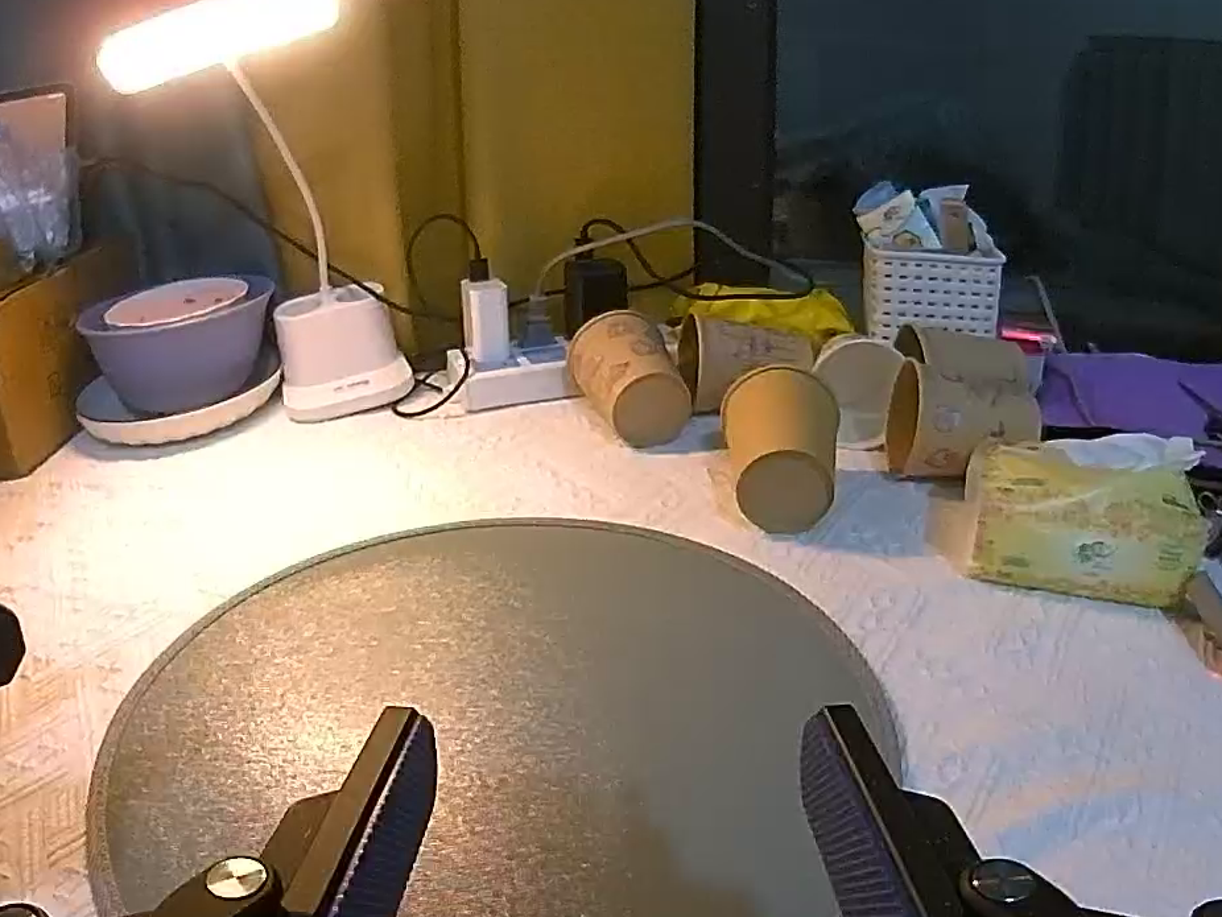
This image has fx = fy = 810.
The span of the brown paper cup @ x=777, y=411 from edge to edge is 54 mm.
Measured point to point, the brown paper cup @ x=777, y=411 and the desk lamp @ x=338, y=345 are 354 mm apart.
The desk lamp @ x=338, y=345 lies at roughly 592 mm from the camera.
